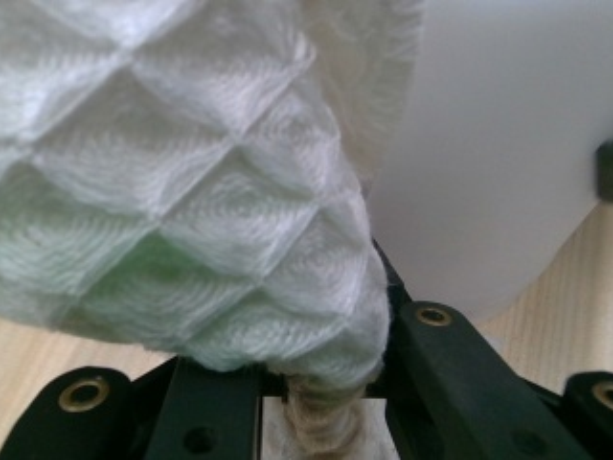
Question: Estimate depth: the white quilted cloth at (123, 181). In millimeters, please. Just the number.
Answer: 47

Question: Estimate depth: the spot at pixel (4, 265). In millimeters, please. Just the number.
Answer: 46

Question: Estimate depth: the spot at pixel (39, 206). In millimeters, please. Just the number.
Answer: 45

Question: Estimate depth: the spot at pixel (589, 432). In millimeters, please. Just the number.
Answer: 60

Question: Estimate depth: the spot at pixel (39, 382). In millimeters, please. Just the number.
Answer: 153

